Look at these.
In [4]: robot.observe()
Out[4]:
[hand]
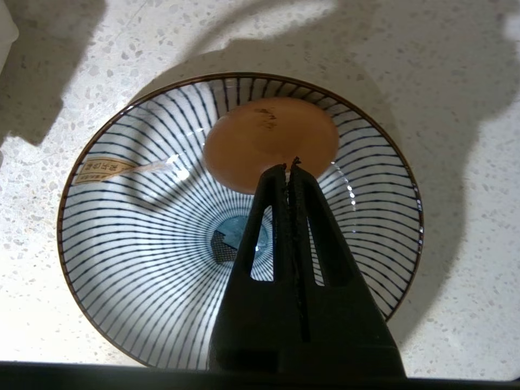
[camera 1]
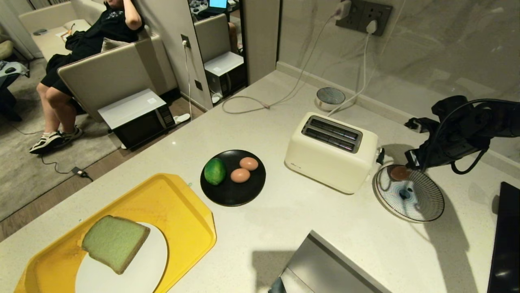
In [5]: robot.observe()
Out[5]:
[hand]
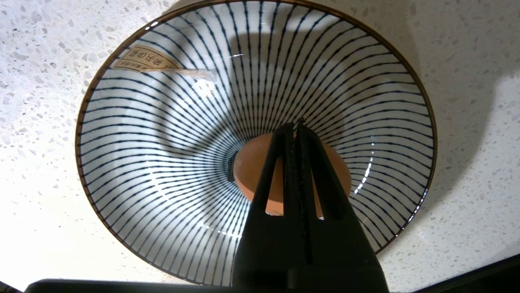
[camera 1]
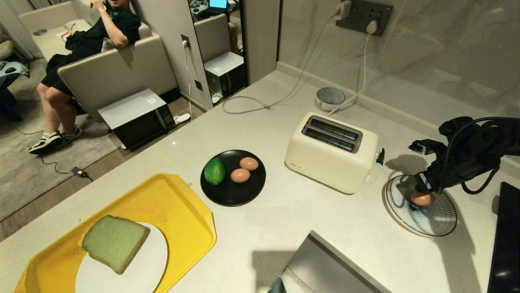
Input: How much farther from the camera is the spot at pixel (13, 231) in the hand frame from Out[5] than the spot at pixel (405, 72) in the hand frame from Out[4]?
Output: 1.1 inches
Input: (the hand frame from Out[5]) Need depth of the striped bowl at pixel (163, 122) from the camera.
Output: 6.2 inches
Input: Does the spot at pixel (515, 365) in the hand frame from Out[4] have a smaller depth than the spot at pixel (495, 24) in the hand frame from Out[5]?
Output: No
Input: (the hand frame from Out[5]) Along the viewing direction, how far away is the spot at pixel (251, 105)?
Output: 6.0 inches
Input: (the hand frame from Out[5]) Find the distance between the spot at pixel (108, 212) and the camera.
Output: 6.3 inches
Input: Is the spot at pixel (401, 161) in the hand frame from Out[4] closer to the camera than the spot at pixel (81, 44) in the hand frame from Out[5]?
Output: No
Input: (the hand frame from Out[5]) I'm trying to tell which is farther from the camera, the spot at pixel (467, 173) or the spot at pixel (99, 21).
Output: The spot at pixel (467, 173)
